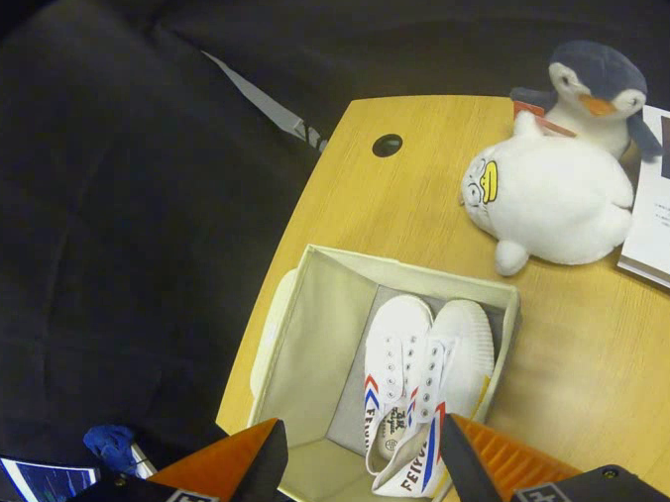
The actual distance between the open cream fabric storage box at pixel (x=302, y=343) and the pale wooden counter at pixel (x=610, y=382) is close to 34 centimetres.
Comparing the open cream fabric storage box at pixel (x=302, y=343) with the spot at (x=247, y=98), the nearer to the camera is the open cream fabric storage box at pixel (x=302, y=343).
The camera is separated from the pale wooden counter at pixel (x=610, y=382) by 22 centimetres.
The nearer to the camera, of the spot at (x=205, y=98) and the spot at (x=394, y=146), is the spot at (x=394, y=146).
